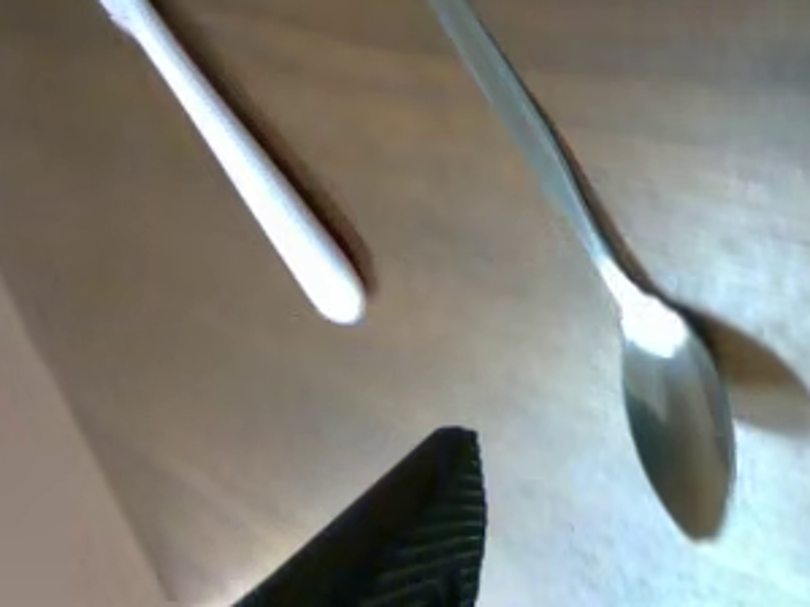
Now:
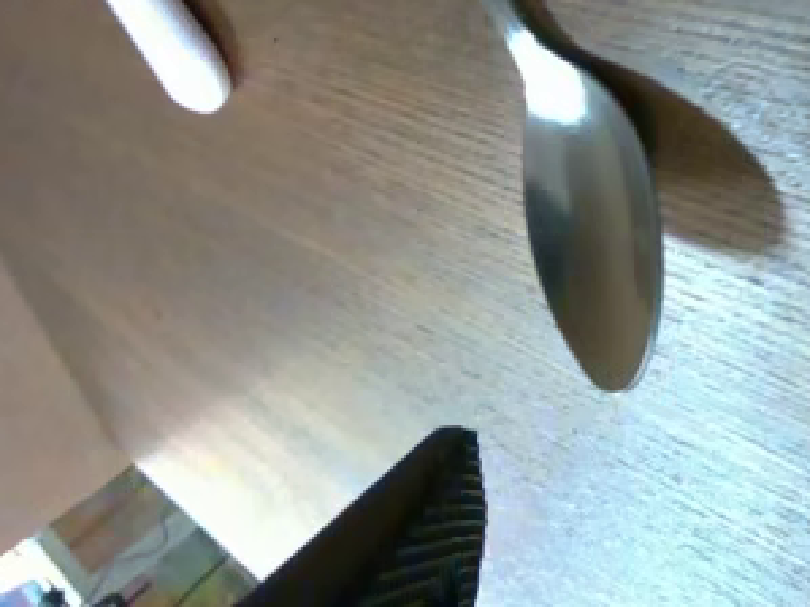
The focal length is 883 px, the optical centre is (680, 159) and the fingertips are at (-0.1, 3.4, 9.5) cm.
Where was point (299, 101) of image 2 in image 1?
[426, 312]
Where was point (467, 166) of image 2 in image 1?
[570, 365]
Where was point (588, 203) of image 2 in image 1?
[676, 402]
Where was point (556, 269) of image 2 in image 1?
[654, 452]
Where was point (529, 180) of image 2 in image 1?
[628, 384]
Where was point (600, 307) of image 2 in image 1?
[683, 475]
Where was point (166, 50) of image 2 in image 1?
[313, 268]
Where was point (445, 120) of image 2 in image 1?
[552, 332]
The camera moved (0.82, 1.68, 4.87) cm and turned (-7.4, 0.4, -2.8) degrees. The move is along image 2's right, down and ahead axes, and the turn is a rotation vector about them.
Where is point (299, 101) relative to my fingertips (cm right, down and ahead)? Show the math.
Same point in image 1: (426, 312)
Lens distortion: small
Without the rotation = (426, 312) rotated by (7.4, -0.4, 2.8) degrees = (418, 184)
Parallax in x = 418 - 299 = 119 px
Pixels from centre = 418 - 680 = -262 px
Depth = (focal length * move right - pixels from centre * move ahead) / parallax = (883 * 0.82 - (-262) * 4.87) / 119 = (724.06 - (-1275.94)) / 119 = 2000 / 119 = 16.8 cm
Right of the camera = (x - centre x) * depth / focal length = (299 - 680) * 16.8 / 883 = -7.2 cm
Down from the camera = (y - centre y) * depth / focal length = (101 - 159) * 16.8 / 883 = -1.1 cm
Offset = (right, down, depth) - fingertips = (-7.2, -1.1, 16.8) - (-0.1, 3.4, 9.5) = (-7.1, -4.5, 7.3) cm
Is that point where the fingertips would close? no
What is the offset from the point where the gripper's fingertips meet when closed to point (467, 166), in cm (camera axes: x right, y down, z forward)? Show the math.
Same point in image 1: (570, 365)
Lens distortion: small
Without the rotation = (570, 365) rotated by (7.4, -0.4, 2.8) degrees = (559, 242)
Parallax in x = 559 - 467 = 92 px
Pixels from centre = 559 - 680 = -121 px
Depth = (focal length * move right - pixels from centre * move ahead) / parallax = (883 * 0.82 - (-121) * 4.87) / 92 = (724.06 - (-589.27)) / 92 = 1313.33 / 92 = 14.3 cm
Right of the camera = (x - centre x) * depth / focal length = (467 - 680) * 14.3 / 883 = -3.4 cm
Down from the camera = (y - centre y) * depth / focal length = (166 - 159) * 14.3 / 883 = 0.1 cm
Offset = (right, down, depth) - fingertips = (-3.4, 0.1, 14.3) - (-0.1, 3.4, 9.5) = (-3.3, -3.3, 4.8) cm
Is that point where the fingertips would close? no
